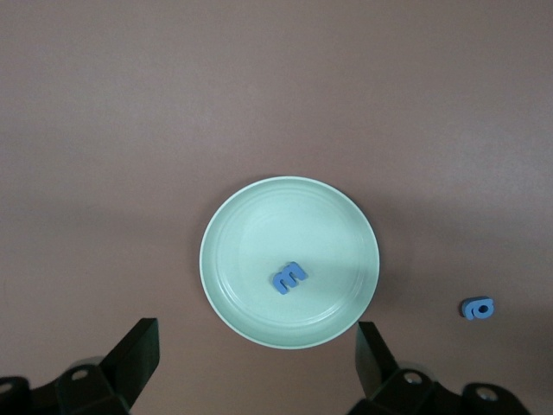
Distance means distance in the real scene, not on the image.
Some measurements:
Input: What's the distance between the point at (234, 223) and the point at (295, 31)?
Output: ~21.9cm
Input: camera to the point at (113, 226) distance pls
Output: ~39.7cm
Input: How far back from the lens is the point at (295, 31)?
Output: ~35.7cm
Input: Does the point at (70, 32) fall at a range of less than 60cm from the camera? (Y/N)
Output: Y
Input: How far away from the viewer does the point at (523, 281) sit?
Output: ~39.3cm
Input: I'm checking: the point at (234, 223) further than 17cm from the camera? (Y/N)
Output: Y
